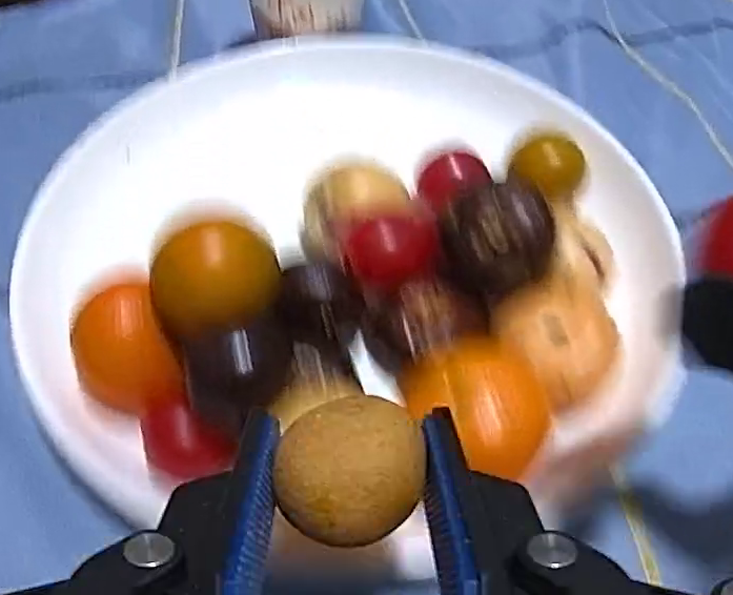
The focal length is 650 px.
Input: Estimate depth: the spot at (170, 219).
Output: 26.9 cm
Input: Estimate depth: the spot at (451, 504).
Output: 9.5 cm
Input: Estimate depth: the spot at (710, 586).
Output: 18.3 cm
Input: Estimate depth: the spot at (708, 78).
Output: 36.8 cm
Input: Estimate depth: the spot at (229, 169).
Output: 28.8 cm
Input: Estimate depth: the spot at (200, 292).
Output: 17.4 cm
